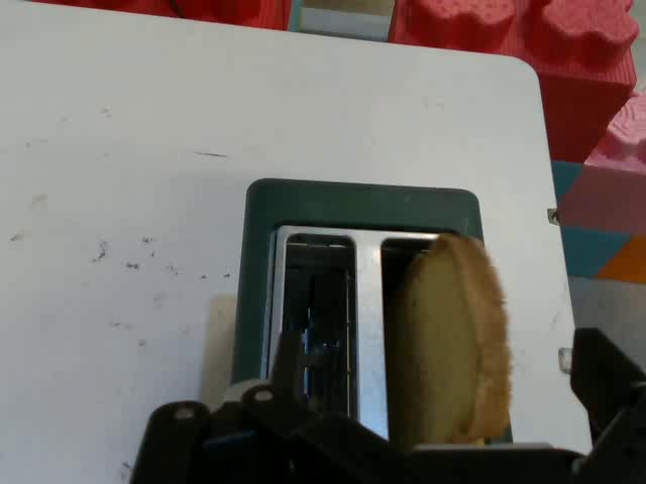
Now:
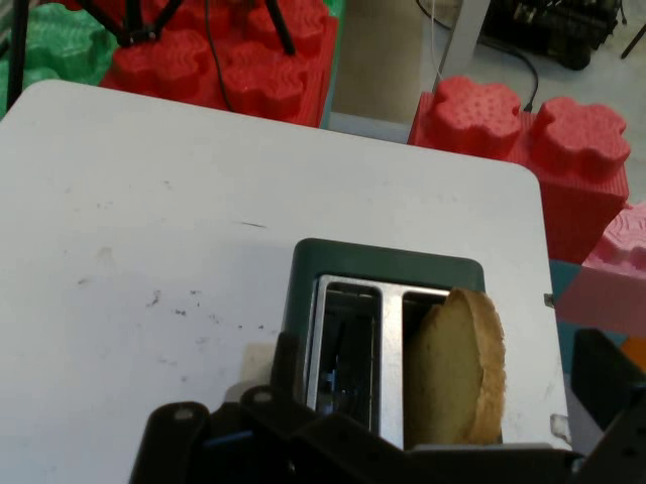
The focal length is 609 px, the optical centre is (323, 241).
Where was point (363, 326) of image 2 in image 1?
[338, 278]
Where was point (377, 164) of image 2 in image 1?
[350, 70]
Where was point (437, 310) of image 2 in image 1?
[422, 261]
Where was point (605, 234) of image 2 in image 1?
[609, 128]
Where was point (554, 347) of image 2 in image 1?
[560, 269]
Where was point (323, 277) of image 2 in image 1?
[282, 229]
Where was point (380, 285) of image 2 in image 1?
[352, 234]
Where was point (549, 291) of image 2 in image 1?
[553, 205]
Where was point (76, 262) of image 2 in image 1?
[6, 216]
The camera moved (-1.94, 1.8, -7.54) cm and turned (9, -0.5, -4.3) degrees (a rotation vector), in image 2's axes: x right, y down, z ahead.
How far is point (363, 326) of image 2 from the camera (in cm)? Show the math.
In image 1: (338, 278)
Lens distortion: small
With the camera's turn undone = (338, 278) rotated by (-9, 0.5, 4.3) degrees = (337, 377)
Parallax in y = 377 - 326 = 51 px
Pixels from centre = 377 - 241 = 136 px
Depth = (focal length * move down - pixels from centre * move ahead) / parallax = (609 * 1.8 - 136 * (-7.54)) / 51 = (1096.2 - (-1025.44)) / 51 = 2121.64 / 51 = 41.6 cm
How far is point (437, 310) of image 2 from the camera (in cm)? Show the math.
In image 1: (422, 261)
Lens distortion: small
With the camera's turn undone = (422, 261) rotated by (-9, 0.5, 4.3) degrees = (424, 366)
Parallax in y = 366 - 310 = 56 px
Pixels from centre = 366 - 241 = 125 px
Depth = (focal length * move down - pixels from centre * move ahead) / parallax = (609 * 1.8 - 125 * (-7.54)) / 56 = (1096.2 - (-942.5)) / 56 = 2038.7 / 56 = 36.4 cm
